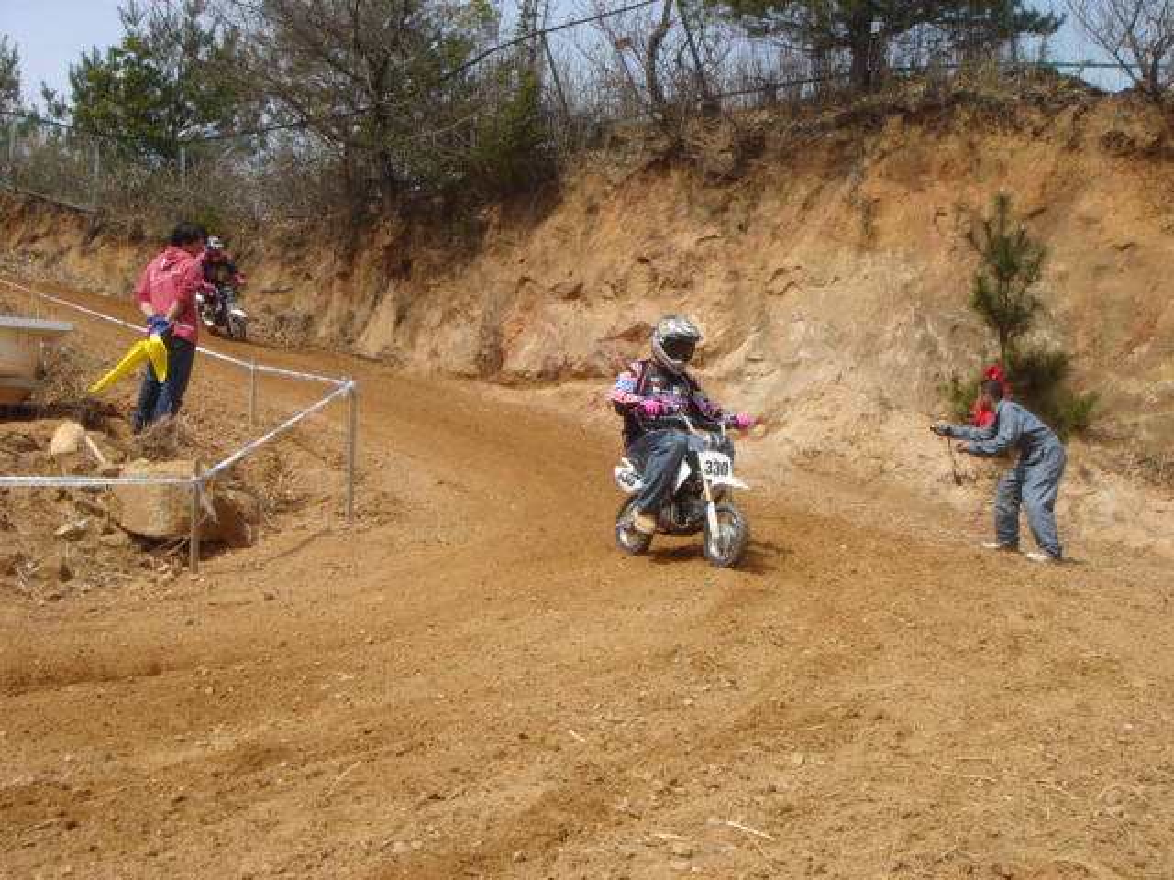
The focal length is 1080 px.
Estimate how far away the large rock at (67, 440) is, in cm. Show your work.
Endpoints: (50, 438), (85, 438)
Real size ≈ 27.7 cm
Size in pixels = 85 − 50 = 35 px
Distance from the camera = focal length × real size / size in pixels = 1080 × 27.7 / 35 = 854.7 cm
